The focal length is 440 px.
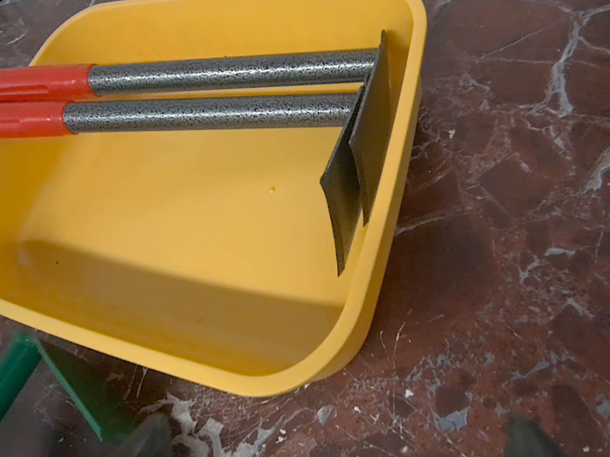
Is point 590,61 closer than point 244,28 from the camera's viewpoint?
Yes

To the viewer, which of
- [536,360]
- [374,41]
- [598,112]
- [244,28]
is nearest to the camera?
[536,360]

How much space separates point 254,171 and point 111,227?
13.3cm

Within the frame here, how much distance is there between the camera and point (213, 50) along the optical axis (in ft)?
1.255

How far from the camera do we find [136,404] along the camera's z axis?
308mm

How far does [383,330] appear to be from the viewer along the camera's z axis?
0.262 m

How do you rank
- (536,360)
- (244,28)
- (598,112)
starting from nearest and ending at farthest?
1. (536,360)
2. (598,112)
3. (244,28)

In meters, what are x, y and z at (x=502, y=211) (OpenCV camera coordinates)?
(0.121, -0.011, 0.259)

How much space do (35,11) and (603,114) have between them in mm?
690

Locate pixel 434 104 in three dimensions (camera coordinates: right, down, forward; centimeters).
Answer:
(9.5, -8.5, 30.5)

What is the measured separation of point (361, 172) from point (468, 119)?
0.108 m

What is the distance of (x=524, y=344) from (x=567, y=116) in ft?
0.454

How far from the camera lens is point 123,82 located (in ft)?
1.097

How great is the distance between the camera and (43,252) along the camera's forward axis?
0.394 metres

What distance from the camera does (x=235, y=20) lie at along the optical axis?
0.345 m

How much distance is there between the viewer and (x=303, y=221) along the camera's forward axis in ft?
1.008

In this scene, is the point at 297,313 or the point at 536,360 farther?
the point at 297,313

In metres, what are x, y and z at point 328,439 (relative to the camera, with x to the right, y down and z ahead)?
(0.014, 0.107, 0.252)

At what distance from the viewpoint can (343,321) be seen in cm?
19.6

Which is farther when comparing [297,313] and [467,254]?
[297,313]

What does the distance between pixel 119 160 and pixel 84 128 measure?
0.233 feet

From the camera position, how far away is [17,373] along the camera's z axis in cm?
32.9

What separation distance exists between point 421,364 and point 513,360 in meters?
0.049
